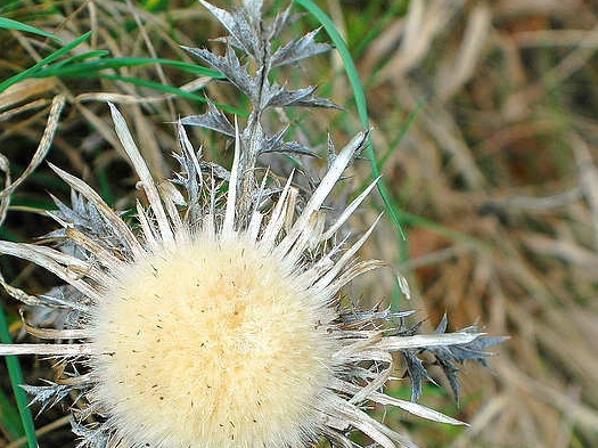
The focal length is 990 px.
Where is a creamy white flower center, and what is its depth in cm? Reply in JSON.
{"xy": [213, 356], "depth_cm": 15.9}
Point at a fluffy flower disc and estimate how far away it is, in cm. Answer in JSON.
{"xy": [218, 351], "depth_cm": 15.9}
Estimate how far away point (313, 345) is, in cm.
16.5
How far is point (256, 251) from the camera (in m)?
0.167
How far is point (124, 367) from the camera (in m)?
0.163
